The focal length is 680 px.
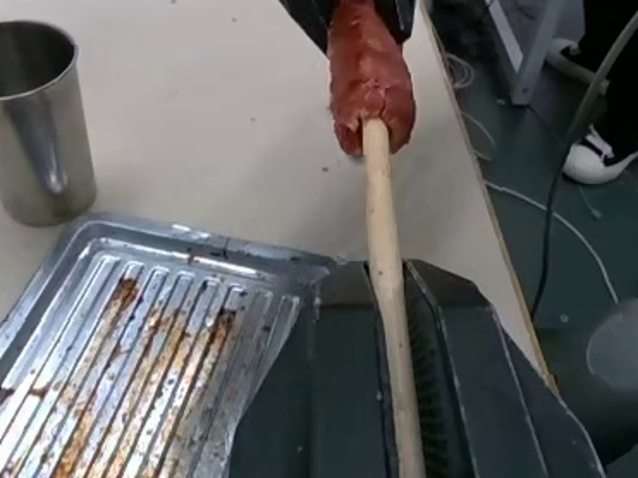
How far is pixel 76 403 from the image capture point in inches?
11.50

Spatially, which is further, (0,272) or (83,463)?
(0,272)

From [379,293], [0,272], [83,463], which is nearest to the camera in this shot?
[379,293]

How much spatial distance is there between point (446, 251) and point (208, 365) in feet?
0.452

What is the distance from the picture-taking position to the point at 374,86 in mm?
136

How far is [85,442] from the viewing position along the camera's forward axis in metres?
0.280

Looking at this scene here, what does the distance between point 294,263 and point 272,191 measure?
0.220ft

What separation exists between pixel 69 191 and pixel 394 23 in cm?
24.8

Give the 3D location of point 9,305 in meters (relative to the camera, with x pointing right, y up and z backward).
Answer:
(-0.152, -0.032, -0.333)

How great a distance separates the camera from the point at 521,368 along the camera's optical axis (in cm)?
6.9

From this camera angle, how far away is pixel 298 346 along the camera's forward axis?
7.3cm

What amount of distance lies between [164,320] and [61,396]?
0.057 m

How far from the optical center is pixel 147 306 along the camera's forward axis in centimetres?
33.2

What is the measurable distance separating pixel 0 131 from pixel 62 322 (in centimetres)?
9.5

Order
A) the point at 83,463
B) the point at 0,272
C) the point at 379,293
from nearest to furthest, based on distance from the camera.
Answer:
the point at 379,293 → the point at 83,463 → the point at 0,272

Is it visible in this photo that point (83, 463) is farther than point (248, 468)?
Yes

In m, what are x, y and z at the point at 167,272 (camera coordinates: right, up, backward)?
(-0.077, -0.017, -0.347)

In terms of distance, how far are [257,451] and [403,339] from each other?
0.026m

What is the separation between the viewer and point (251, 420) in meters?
0.065

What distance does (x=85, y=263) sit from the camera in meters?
0.350

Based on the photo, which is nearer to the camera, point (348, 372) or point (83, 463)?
point (348, 372)

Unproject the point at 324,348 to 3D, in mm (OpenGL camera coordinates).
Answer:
(0, -11, -70)

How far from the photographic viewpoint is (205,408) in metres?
0.294
